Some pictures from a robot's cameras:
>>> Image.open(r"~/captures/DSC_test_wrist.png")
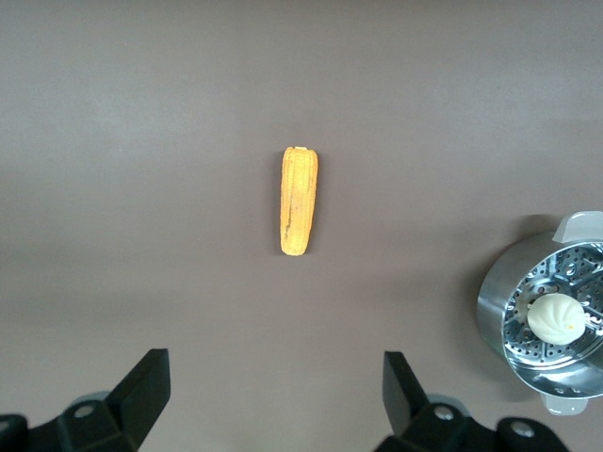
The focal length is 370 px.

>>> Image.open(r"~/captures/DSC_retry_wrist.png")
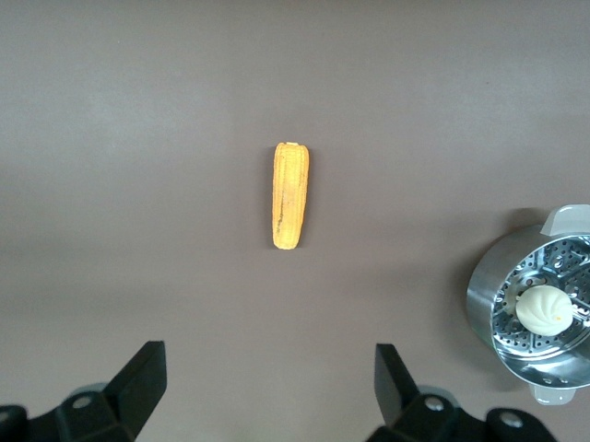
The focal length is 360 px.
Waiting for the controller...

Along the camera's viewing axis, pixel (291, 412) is 618 millimetres out.
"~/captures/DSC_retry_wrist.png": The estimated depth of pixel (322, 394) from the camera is 612 millimetres.
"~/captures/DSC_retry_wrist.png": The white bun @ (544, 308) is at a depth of 538 millimetres.
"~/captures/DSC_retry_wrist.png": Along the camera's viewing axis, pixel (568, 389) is 543 millimetres out.
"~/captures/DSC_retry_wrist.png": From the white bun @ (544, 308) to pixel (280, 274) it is 407 millimetres.
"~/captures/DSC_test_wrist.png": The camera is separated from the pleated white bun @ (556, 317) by 541 millimetres.
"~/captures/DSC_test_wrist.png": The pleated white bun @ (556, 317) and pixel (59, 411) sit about 813 millimetres from each other.
